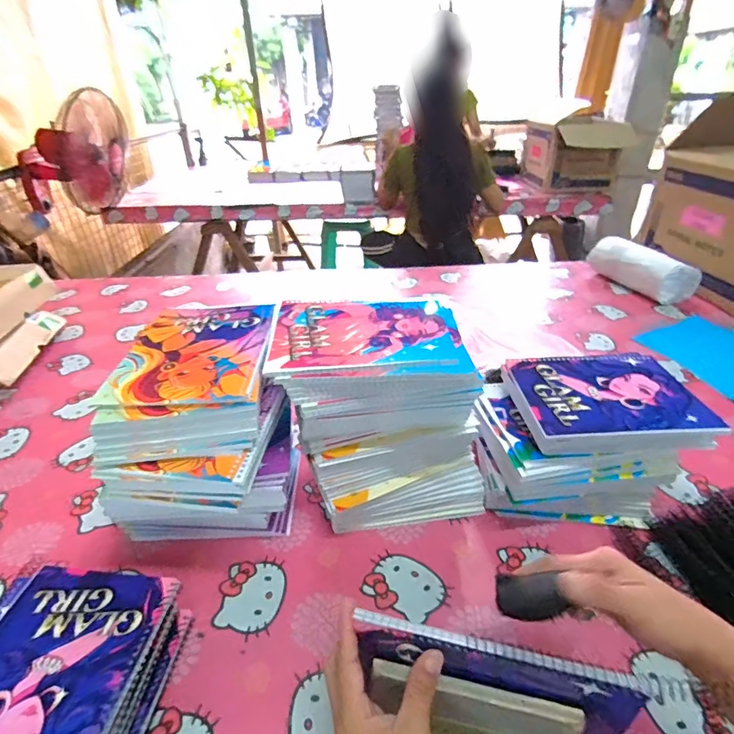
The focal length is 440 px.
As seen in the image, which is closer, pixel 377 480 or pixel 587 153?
pixel 377 480

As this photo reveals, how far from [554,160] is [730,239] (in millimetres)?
1236

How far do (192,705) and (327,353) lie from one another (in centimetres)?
35.3

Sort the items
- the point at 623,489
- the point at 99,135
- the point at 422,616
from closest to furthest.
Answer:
the point at 422,616 < the point at 623,489 < the point at 99,135

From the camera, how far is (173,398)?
16.25 inches

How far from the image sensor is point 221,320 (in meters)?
0.536

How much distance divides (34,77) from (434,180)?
6.529 ft

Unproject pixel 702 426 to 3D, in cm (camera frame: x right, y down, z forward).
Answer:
(36.2, 6.4, 47.7)

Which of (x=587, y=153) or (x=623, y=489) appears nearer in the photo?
(x=623, y=489)

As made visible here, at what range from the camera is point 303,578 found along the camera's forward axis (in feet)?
1.668

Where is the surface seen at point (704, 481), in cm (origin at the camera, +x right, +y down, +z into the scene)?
(46.4, 15.7, 60.7)

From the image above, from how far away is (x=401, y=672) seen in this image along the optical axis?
12.85 inches

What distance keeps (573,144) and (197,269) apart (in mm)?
1951

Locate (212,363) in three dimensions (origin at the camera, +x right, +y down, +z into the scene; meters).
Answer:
(-0.160, -0.004, 0.457)

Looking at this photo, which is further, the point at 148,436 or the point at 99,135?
the point at 99,135

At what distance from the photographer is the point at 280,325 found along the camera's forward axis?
0.514 meters

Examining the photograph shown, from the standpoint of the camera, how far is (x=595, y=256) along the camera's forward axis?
3.956 feet

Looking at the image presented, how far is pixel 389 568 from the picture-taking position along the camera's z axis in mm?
515

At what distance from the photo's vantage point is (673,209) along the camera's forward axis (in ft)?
3.708

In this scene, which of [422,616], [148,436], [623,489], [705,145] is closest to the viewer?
[148,436]

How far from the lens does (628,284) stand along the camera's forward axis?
3.735 feet

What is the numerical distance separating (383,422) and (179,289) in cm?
92.1

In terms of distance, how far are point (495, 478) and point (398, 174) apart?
150.4 cm
